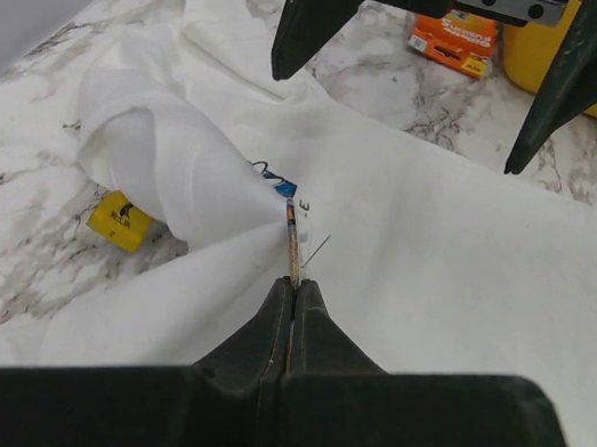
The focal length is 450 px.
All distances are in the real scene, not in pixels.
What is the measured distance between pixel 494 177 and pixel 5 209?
1.419 feet

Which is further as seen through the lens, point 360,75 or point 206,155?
point 360,75

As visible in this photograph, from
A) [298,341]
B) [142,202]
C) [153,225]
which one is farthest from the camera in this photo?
[153,225]

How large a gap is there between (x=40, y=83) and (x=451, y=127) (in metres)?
0.399

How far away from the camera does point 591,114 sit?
0.528 m

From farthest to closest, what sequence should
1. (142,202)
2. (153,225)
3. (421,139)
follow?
(421,139) → (153,225) → (142,202)

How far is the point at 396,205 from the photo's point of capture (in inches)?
15.87

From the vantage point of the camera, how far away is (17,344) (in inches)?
10.77

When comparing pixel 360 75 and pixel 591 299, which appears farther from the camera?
pixel 360 75

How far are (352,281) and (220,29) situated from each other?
299mm

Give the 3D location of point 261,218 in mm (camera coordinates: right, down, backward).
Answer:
(-16, -2, -200)

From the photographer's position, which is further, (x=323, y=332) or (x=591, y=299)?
(x=591, y=299)

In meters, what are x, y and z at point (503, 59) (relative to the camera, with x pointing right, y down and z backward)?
(0.254, -0.203, -0.544)

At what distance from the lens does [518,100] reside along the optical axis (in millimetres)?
528

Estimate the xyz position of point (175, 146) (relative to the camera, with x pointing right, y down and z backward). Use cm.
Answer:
(-6.7, -4.2, -24.8)

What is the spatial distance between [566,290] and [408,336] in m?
0.169

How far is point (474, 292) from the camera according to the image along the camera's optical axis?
37.0 cm

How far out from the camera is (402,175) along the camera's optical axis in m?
0.425

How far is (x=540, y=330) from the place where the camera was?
36.2 cm

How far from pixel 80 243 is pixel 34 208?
0.046 m

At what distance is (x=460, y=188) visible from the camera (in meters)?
0.431

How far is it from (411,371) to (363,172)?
0.602 feet

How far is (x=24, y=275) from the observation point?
1.017 feet
